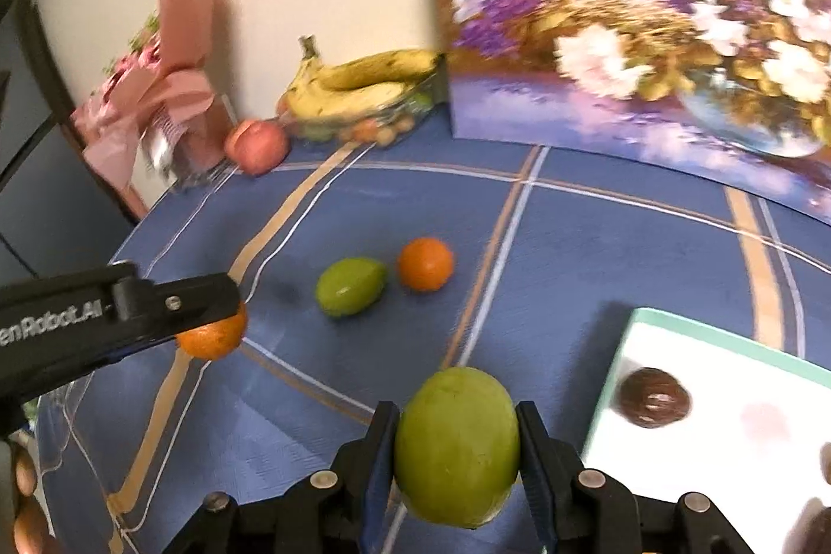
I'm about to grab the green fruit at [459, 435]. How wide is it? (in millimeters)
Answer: 35 millimeters
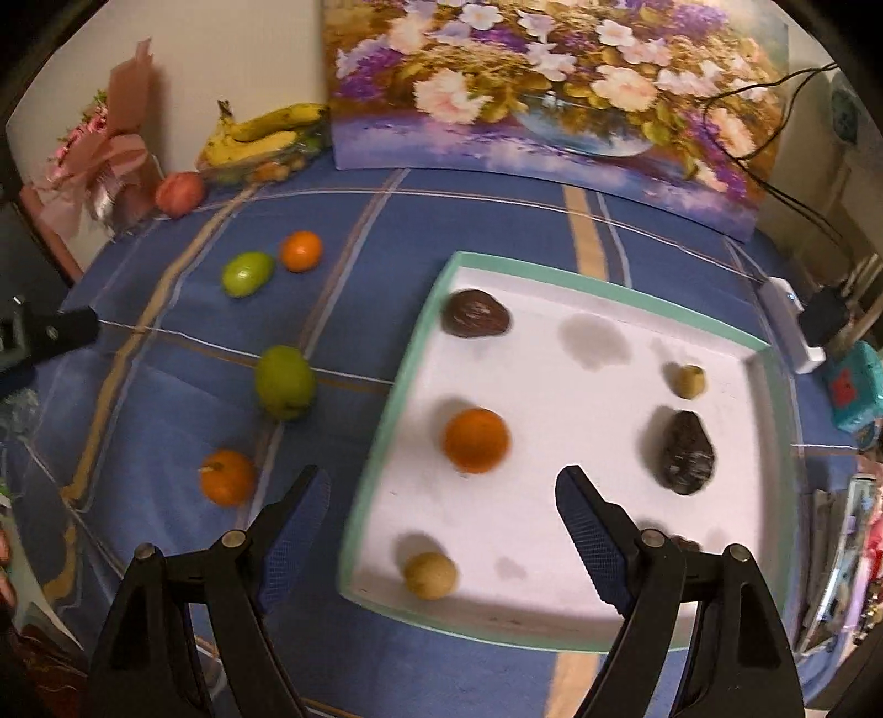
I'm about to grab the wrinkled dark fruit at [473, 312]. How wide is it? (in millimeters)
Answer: 43 millimeters
